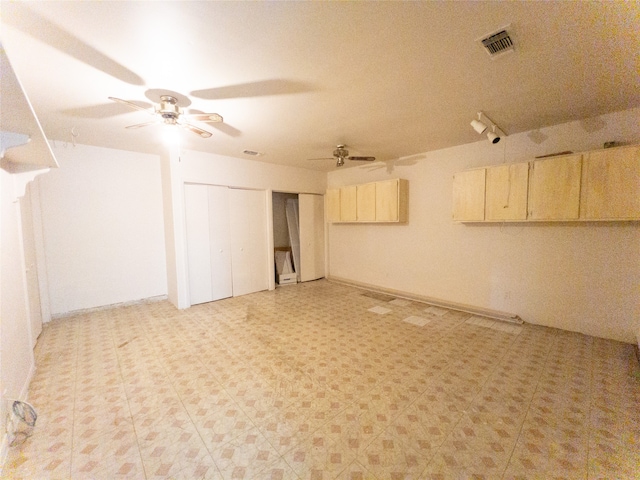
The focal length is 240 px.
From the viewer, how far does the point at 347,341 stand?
3158mm

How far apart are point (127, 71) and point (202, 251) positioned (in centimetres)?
321

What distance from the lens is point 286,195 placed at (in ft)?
23.6

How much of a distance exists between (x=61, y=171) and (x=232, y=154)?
8.97 ft

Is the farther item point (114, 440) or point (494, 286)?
point (494, 286)

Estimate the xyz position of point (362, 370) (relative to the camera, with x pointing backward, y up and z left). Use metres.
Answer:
(-2.54, -1.39, -0.45)

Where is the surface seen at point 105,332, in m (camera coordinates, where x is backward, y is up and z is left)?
(-3.50, -1.36, 3.16)

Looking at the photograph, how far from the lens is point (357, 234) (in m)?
6.07

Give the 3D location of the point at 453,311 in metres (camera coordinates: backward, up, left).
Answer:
(-4.19, -1.26, -2.35)

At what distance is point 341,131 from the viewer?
3525 millimetres

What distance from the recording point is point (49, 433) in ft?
5.89

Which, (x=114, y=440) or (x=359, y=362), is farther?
(x=359, y=362)

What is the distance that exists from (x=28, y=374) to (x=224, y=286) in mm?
2835

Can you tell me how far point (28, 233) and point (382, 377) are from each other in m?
5.20

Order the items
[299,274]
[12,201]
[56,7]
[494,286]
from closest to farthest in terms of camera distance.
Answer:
[56,7]
[12,201]
[494,286]
[299,274]

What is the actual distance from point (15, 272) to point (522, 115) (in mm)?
5863

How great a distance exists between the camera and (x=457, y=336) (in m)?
3.26

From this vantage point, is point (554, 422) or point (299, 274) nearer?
point (554, 422)

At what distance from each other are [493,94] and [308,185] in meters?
4.30

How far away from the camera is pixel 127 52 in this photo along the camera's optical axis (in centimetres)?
183

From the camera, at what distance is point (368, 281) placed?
5848mm

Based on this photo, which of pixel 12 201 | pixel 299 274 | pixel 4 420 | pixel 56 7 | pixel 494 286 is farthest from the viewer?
pixel 299 274

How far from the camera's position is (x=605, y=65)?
6.66 ft
